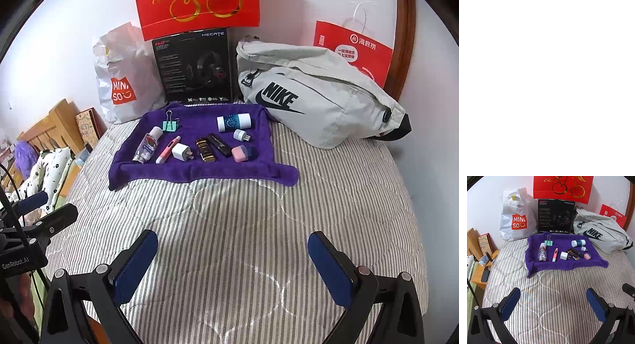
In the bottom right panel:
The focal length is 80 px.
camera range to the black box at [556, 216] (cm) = 42.5
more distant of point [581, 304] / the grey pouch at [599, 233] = grey pouch at [599, 233]
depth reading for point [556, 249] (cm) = 37.7
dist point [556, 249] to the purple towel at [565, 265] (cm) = 10.4
